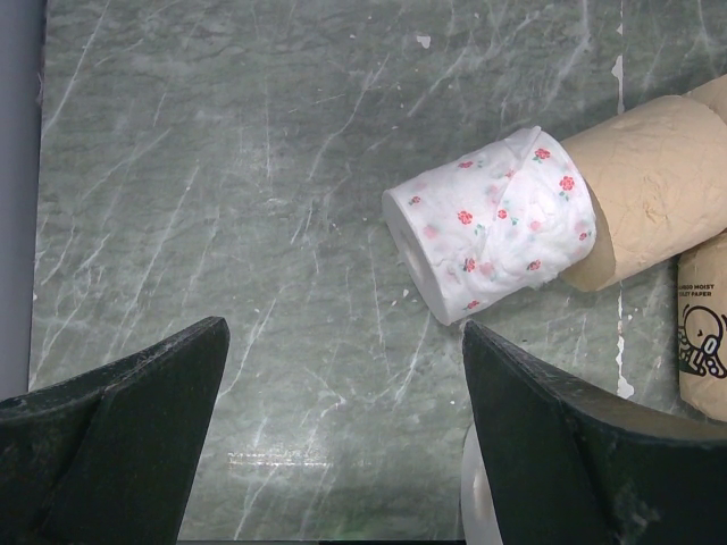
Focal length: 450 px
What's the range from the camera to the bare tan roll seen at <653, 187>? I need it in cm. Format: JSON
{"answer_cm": 29.0}
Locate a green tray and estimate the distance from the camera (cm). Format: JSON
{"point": null, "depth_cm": null}
